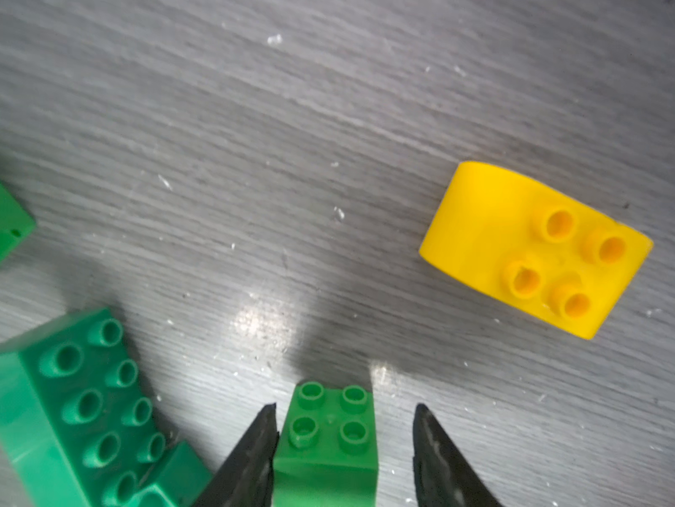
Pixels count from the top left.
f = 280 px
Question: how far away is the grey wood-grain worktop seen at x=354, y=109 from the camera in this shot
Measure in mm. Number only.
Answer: 91

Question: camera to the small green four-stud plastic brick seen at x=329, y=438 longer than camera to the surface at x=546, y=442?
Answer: no

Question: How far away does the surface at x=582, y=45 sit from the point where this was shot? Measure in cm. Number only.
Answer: 8.1

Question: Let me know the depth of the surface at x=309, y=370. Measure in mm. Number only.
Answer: 111

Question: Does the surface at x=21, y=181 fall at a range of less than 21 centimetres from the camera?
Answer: yes

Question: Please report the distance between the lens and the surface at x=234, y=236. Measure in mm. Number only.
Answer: 103

